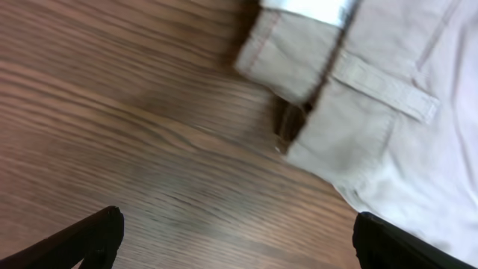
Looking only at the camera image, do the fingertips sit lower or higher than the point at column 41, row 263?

Higher.

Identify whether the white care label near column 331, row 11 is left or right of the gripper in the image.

Right.

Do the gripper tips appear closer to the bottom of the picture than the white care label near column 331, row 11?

Yes.

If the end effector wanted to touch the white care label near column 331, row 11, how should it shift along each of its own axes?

Right: 5.4 cm, up: 7.5 cm, forward: 8.7 cm.

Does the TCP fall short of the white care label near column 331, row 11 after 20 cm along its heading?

No.

